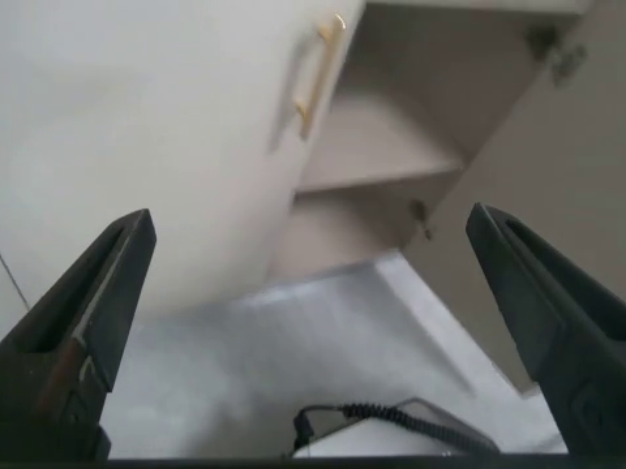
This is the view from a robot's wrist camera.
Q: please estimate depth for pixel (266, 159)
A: 21.7 inches
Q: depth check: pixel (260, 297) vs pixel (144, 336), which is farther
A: pixel (260, 297)
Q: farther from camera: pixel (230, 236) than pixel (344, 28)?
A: yes
